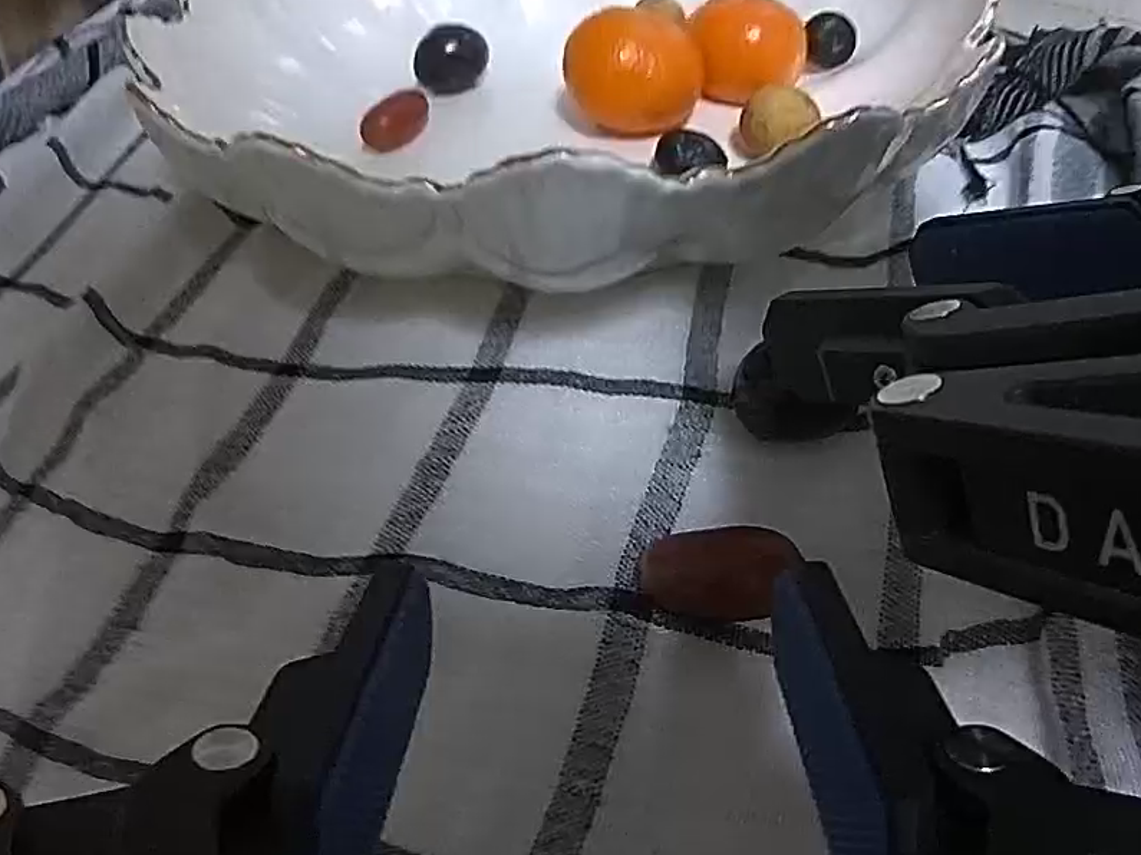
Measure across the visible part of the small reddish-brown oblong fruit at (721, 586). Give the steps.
Actual size ≈ 1.9 cm
Endpoints: (717, 528), (724, 622)
Size in pixels = √((724 - 717)² + (622 - 528)²) = 94 px
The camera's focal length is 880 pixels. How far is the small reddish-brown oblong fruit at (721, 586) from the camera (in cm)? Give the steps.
Depth = focal length · actual size / size in pixels = 880 · 1.9 / 94 = 17.8 cm
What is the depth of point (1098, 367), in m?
0.070
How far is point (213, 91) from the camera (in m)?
0.264
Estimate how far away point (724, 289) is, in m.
0.245
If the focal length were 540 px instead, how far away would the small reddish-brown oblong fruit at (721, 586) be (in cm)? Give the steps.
Depth = focal length · actual size / size in pixels = 540 · 1.9 / 94 = 10.9 cm
